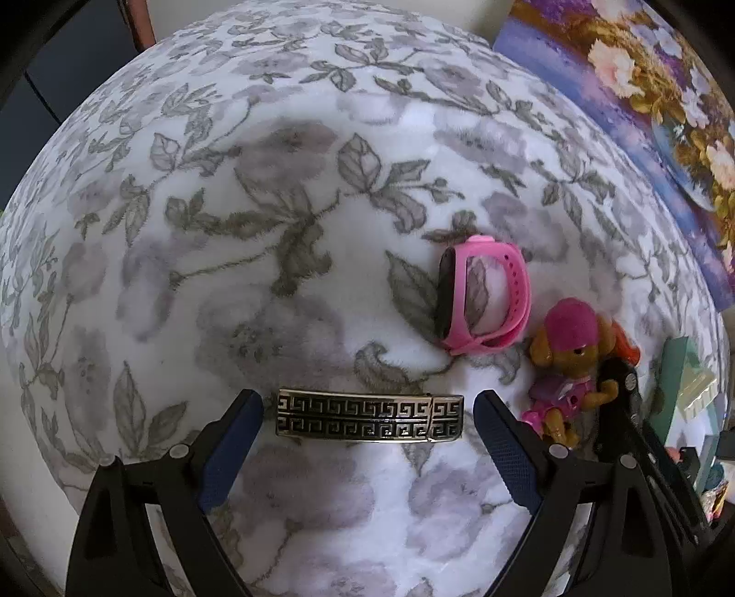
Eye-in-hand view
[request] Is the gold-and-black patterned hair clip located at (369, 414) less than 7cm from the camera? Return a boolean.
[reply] false
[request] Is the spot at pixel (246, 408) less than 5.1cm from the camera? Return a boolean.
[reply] false
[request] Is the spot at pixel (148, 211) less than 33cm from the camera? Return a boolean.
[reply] true
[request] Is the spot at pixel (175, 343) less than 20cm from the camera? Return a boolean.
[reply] true
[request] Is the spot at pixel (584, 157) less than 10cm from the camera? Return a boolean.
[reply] false
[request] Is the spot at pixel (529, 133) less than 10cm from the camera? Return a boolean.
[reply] false
